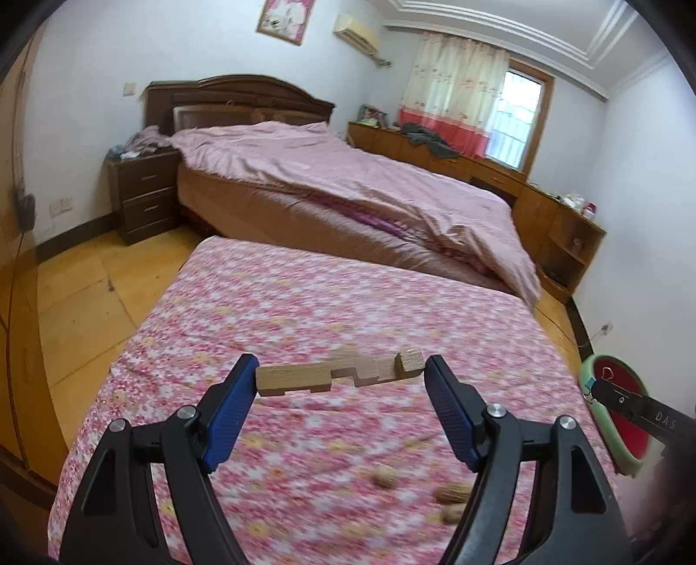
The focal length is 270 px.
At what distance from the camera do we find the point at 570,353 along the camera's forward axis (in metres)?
1.28

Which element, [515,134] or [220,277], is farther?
[515,134]

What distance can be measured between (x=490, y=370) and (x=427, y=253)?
57.1 cm

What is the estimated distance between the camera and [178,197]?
133.7 cm

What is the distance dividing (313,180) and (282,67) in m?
1.79

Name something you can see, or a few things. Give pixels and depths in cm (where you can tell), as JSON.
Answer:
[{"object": "pink floral table cloth", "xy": [279, 313], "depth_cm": 28.0}, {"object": "pink cover", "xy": [348, 174]}, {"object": "dark nightstand", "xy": [146, 196], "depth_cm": 114.7}, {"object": "notched wooden block", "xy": [339, 374], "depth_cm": 10.9}]

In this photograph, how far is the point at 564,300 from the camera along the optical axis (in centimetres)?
184.7

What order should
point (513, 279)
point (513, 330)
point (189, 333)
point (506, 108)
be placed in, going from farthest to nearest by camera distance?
1. point (506, 108)
2. point (513, 279)
3. point (513, 330)
4. point (189, 333)

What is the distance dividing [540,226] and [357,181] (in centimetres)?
233.7

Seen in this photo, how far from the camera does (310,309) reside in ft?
0.97

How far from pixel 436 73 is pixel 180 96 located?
2945 mm

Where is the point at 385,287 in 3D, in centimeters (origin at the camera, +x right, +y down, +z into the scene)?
(5.6, 0.0, 36.5)

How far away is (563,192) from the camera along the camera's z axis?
224.6cm

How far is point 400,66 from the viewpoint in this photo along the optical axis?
263.6 centimetres

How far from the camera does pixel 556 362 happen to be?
29.9 centimetres

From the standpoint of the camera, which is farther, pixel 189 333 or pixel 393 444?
pixel 189 333

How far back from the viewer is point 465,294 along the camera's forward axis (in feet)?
1.31

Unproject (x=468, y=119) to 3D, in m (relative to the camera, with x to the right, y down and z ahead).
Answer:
(1.497, -2.035, 2.523)
